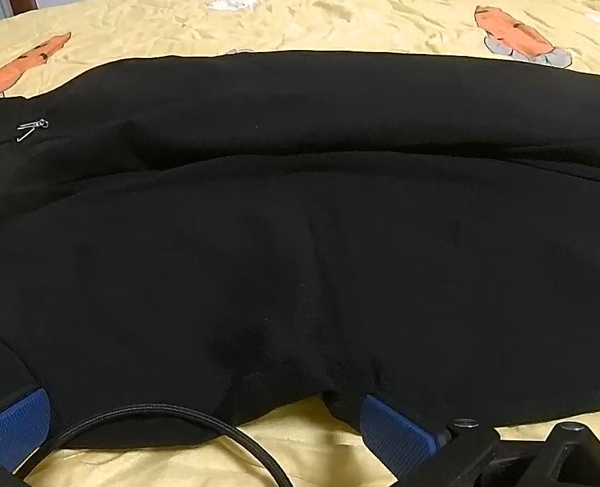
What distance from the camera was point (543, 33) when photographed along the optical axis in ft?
1.681

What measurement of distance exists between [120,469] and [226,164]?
0.176 m

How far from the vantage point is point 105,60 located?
0.448 meters

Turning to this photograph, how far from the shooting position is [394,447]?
0.113 metres

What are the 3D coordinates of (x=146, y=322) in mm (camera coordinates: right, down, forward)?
(-67, 35, 205)

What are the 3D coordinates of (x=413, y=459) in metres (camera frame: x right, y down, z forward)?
(0.028, 0.049, 0.103)

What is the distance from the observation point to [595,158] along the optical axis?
26.8 cm

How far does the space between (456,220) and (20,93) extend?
1.349 ft

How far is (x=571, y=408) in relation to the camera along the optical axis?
0.170m

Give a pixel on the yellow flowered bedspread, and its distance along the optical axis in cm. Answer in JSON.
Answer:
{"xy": [192, 486], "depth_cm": 15.5}

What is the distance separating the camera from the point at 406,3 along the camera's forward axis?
563mm

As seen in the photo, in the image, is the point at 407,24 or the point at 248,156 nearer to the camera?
the point at 248,156

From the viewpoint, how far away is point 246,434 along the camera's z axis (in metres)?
0.171

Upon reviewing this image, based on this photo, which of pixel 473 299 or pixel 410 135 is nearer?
pixel 473 299

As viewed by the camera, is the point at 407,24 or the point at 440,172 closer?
the point at 440,172

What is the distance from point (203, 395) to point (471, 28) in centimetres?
49.8

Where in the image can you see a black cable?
(265, 459)

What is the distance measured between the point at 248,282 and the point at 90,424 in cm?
8.6

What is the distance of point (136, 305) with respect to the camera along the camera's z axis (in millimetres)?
213
